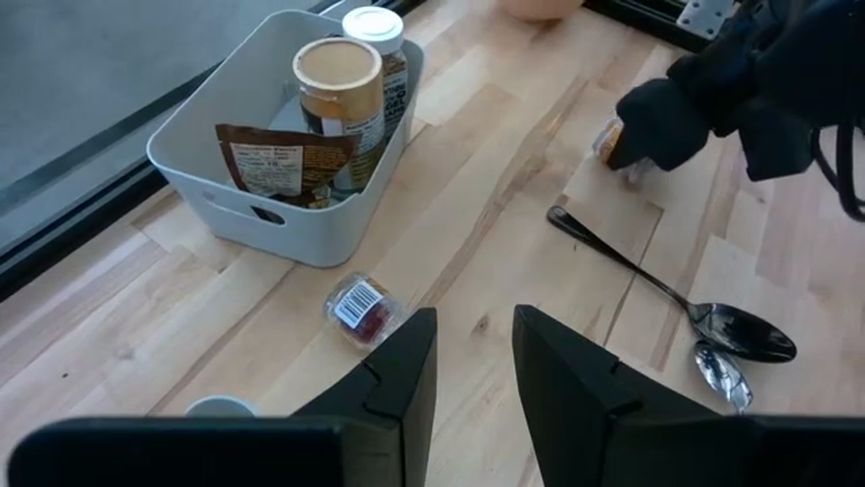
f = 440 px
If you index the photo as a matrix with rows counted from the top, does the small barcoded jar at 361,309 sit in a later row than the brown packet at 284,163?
yes
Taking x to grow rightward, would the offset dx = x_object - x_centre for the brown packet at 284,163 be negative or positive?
negative
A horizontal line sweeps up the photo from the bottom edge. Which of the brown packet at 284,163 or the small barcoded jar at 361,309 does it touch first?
the small barcoded jar
